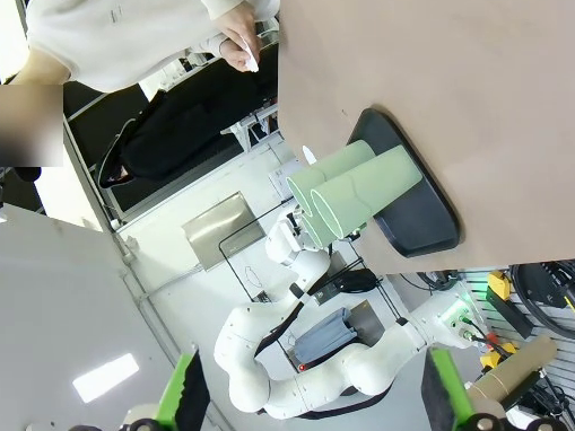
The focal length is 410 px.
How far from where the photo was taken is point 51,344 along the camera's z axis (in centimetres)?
217.3

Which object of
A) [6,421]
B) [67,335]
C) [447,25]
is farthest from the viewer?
[67,335]

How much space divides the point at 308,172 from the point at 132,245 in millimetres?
4277

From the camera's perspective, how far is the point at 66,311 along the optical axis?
101.39 inches

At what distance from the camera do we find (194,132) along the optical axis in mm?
2590

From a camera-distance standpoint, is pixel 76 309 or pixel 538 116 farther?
pixel 76 309

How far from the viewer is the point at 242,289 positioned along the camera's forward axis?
14.558 feet

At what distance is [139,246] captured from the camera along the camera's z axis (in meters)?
4.549

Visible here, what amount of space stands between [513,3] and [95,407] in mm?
2745

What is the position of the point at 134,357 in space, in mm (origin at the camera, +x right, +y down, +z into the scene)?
(-1327, 1196, 3216)

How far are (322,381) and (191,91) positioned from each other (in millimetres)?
2039

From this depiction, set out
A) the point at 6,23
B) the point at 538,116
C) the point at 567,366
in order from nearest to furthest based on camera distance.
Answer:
the point at 538,116 → the point at 567,366 → the point at 6,23

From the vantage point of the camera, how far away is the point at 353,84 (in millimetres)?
654

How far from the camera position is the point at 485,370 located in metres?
0.926

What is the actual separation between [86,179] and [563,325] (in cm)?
428.5

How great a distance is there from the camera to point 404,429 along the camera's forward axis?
3.990 metres

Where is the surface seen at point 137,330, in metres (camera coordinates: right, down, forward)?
(-1.426, 1.056, 3.581)

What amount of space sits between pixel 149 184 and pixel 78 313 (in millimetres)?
2189

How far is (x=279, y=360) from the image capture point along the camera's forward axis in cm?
420.7

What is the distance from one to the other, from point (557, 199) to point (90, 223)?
158.73 inches

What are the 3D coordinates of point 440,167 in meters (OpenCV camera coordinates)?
(0.214, -0.070, 0.549)

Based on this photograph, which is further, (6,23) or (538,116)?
(6,23)

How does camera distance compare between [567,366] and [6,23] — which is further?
[6,23]
